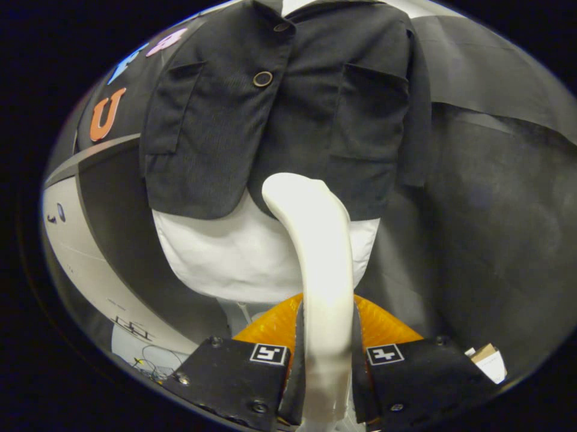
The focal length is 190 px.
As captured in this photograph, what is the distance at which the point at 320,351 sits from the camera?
8.4 cm

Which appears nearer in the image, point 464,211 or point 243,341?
point 243,341

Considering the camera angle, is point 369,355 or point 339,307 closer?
point 369,355

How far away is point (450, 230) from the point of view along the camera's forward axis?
1.052 feet

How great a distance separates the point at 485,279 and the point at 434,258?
0.509 feet

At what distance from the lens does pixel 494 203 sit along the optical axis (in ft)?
0.73

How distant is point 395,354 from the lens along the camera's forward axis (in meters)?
0.05

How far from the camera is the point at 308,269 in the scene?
0.12 metres

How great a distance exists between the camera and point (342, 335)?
8.9cm

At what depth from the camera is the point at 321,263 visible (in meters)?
0.11

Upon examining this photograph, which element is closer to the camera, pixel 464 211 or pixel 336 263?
pixel 336 263

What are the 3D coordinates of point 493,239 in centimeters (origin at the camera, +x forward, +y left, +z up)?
(22.3, -41.4, -5.5)

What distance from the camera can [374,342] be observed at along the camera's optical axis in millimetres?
68

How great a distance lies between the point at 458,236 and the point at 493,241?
3.66 inches

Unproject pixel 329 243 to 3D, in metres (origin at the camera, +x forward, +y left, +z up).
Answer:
(0.119, -0.025, -0.020)

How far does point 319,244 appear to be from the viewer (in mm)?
119

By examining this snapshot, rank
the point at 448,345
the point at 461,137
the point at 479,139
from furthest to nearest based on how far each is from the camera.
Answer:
the point at 461,137 > the point at 479,139 > the point at 448,345

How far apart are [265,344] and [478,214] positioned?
45.4 centimetres

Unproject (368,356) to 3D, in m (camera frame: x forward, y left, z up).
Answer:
(0.054, -0.028, -0.067)

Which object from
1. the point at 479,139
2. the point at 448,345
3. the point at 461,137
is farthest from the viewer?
the point at 461,137

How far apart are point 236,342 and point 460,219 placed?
0.46m

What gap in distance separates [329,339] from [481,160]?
18.82 inches

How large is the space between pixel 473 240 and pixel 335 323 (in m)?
0.40
